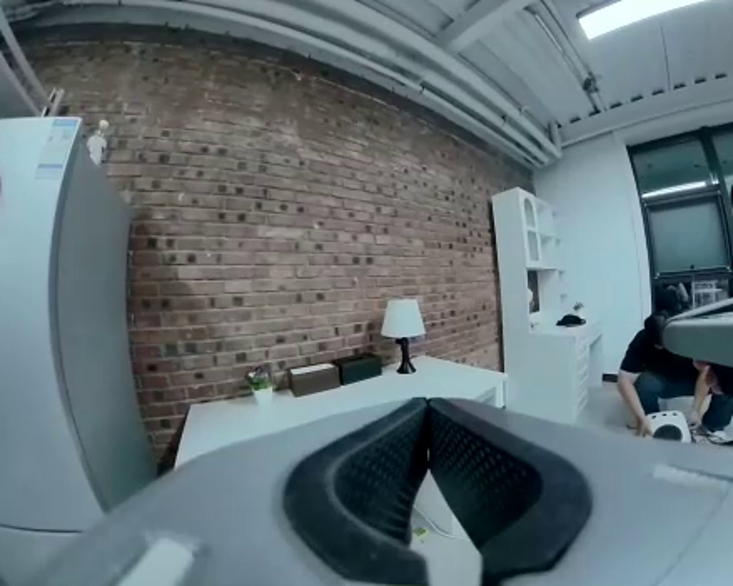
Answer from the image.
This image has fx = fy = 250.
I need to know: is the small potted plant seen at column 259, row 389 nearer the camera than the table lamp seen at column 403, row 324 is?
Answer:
Yep.
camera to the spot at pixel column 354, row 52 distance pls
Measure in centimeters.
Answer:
The depth is 116.7 centimeters.
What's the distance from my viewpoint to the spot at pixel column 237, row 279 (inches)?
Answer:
About 42.4 inches.
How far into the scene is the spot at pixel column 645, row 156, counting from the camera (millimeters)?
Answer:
About 1535 millimeters from the camera.
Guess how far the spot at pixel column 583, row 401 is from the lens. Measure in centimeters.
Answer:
It's roughly 152.9 centimeters from the lens.
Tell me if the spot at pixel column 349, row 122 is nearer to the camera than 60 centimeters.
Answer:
Nope.
